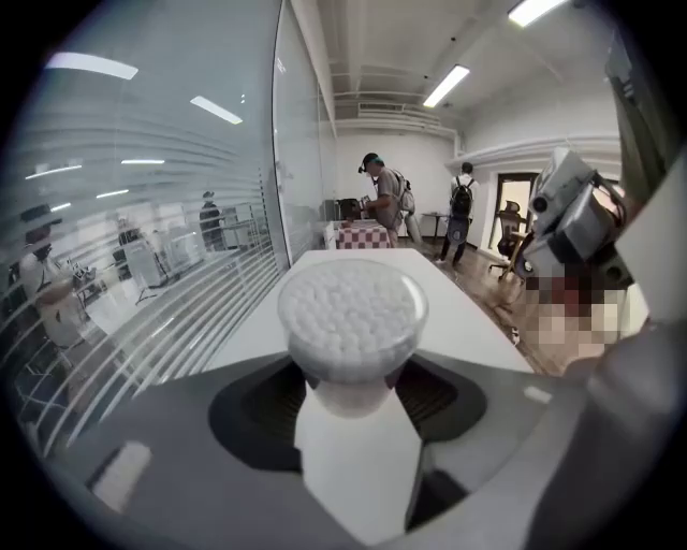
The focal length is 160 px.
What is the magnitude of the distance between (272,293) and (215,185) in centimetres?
33.3

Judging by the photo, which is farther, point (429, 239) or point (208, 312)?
point (429, 239)

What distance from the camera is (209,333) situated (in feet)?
0.88

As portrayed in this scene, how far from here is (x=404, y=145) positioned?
3.27 m

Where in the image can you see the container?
(352, 313)

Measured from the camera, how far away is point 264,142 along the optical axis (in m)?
0.45

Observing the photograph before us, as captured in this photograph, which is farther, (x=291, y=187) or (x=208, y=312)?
(x=291, y=187)

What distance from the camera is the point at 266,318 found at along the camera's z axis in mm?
367

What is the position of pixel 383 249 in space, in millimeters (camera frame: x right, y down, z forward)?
(210, -128, 839)

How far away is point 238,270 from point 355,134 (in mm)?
4469

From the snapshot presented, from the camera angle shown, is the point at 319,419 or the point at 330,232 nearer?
the point at 319,419

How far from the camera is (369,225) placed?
1734mm

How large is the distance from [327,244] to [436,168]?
4.21 meters

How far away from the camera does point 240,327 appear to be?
33.6cm

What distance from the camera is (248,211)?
421mm

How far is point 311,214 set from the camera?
3.570 feet

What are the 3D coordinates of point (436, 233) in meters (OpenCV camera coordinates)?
(2.573, -1.124, 4.104)

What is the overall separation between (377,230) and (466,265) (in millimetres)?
2216
